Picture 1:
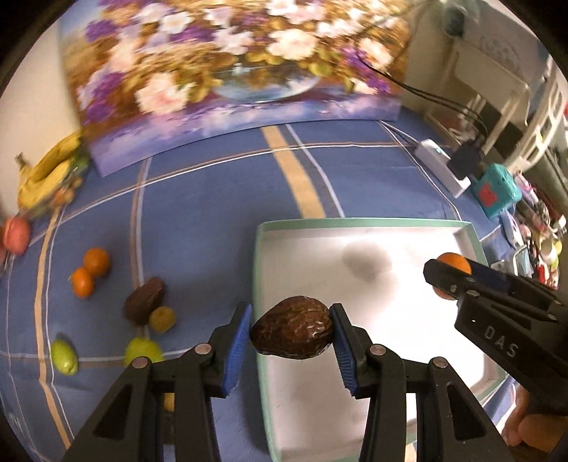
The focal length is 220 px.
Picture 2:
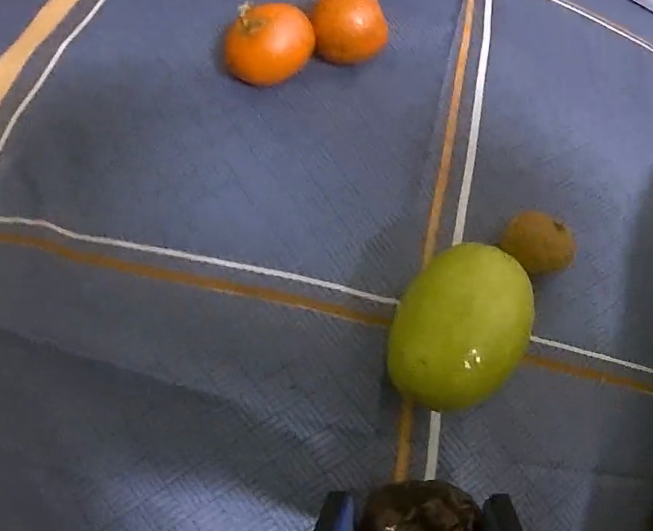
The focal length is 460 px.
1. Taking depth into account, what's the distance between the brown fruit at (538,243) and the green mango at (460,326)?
Roughly 0.051 metres.
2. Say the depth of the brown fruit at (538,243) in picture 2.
The camera is 0.140 metres from the brown fruit at (538,243) in picture 2.
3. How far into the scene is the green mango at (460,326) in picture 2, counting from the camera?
Depth: 0.112 metres.
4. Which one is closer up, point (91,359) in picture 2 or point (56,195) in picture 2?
Point (91,359) in picture 2 is nearer.
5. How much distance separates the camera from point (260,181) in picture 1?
I'd say 0.255 metres.
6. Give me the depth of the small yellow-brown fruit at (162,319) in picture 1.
Roughly 0.166 metres.
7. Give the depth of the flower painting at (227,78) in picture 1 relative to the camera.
The camera is 0.233 metres from the flower painting at (227,78) in picture 1.
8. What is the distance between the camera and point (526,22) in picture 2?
The camera is 0.211 metres from point (526,22) in picture 2.
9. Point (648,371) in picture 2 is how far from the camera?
Estimated at 0.144 metres.
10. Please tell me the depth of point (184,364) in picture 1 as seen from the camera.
Close to 0.064 metres.
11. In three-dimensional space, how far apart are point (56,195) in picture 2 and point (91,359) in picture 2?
Roughly 0.069 metres.
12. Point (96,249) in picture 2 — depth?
Close to 0.149 metres.
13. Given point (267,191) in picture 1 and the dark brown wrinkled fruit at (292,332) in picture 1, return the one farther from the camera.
Point (267,191) in picture 1 sits farther back.
